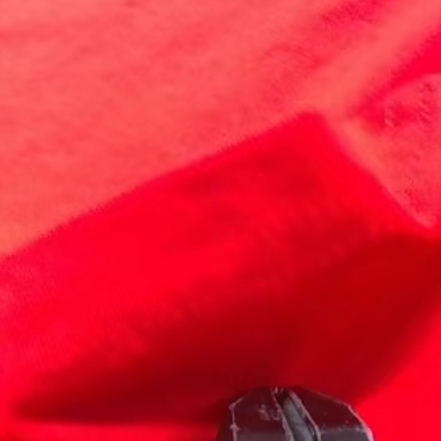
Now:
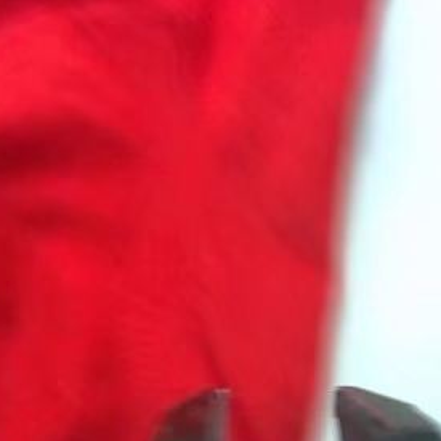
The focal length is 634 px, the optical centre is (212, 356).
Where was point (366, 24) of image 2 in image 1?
out of view
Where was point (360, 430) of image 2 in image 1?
on the gripper
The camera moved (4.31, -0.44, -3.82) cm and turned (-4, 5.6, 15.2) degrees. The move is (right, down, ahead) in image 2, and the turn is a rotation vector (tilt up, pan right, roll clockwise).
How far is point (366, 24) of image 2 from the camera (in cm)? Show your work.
Match in image 1: out of view, so can't triangulate
Depth by eye: about 15.3 cm
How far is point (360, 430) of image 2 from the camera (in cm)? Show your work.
Match in image 1: it moves with the camera, so can't triangulate
Depth by eye: about 8.5 cm
